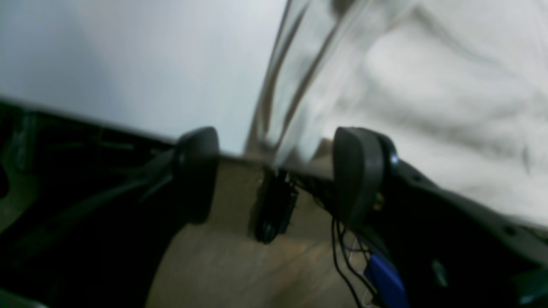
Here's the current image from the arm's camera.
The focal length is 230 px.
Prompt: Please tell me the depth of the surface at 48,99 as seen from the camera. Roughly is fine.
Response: The camera is 10 cm from the surface at 48,99.

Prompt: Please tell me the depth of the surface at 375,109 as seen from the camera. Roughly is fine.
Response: The camera is 15 cm from the surface at 375,109.

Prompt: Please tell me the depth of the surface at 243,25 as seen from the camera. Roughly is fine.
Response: The camera is 12 cm from the surface at 243,25.

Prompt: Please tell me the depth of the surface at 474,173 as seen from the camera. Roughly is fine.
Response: The camera is 19 cm from the surface at 474,173.

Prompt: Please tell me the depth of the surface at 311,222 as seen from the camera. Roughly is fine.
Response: The camera is 96 cm from the surface at 311,222.

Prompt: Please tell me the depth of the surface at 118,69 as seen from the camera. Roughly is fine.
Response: The camera is 11 cm from the surface at 118,69.

